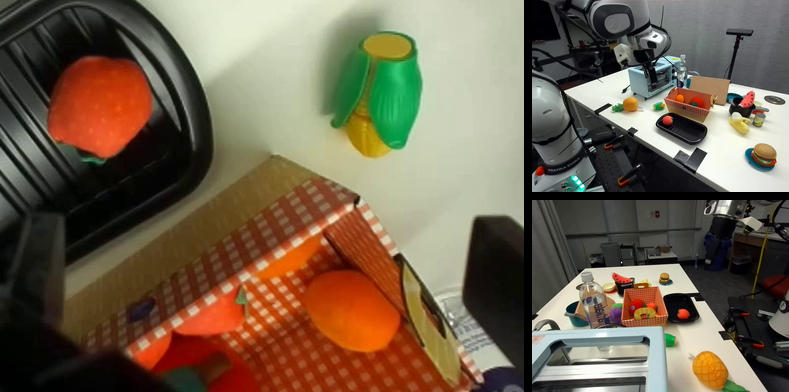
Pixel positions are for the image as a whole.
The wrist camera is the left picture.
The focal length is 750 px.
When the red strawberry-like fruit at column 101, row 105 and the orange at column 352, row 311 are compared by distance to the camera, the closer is the red strawberry-like fruit.
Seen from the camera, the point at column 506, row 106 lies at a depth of 51.9 cm.
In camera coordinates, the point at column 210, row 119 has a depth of 41.8 cm.
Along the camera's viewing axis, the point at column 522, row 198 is 57.1 cm out.
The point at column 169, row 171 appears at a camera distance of 43.7 cm.
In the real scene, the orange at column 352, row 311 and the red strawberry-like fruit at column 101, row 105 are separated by 21.9 cm, point to point.
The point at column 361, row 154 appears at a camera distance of 47.4 cm.
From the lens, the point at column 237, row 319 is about 47.1 cm away.
